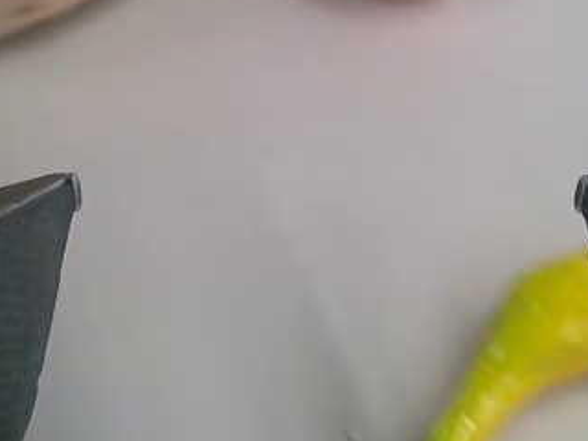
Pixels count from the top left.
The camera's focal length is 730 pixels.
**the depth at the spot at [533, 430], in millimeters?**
166mm.

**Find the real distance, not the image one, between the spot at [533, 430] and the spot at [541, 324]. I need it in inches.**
1.0in.

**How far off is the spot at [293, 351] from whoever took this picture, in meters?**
0.179m.

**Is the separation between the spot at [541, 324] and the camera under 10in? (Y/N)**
Y.

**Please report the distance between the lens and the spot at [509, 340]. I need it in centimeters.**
16.0cm.

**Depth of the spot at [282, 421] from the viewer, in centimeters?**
16.9cm.

